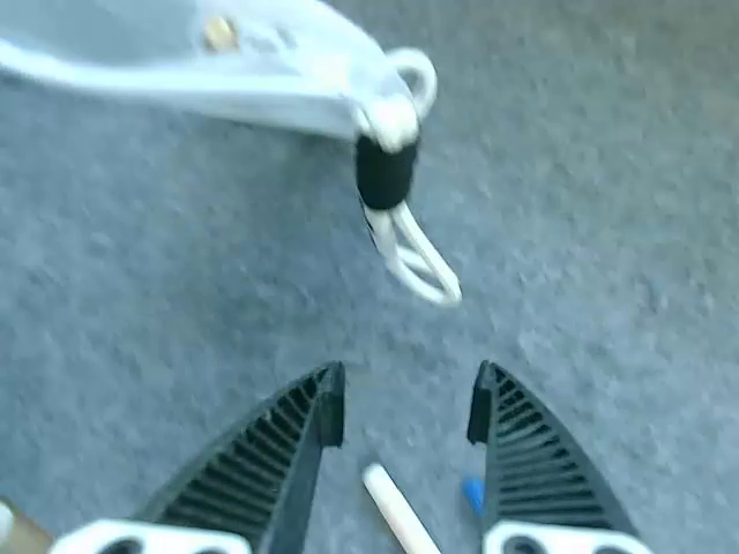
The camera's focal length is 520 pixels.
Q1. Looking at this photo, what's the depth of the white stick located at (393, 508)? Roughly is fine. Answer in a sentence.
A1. The camera is separated from the white stick located at (393, 508) by 23 centimetres.

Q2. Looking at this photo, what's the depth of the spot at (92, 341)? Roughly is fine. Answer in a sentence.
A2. The camera is separated from the spot at (92, 341) by 27 centimetres.

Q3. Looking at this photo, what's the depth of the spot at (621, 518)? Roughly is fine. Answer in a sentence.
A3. The camera is separated from the spot at (621, 518) by 8 centimetres.

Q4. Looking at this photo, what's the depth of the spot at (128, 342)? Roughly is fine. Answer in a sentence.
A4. The camera is separated from the spot at (128, 342) by 27 centimetres.

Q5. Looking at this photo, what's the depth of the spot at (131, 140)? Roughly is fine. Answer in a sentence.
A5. The camera is separated from the spot at (131, 140) by 32 centimetres.

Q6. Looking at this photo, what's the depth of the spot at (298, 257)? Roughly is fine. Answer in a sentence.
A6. The camera is separated from the spot at (298, 257) by 29 centimetres.

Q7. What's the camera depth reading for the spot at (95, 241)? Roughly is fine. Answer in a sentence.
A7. Relative to the camera, the spot at (95, 241) sits at a depth of 29 centimetres.

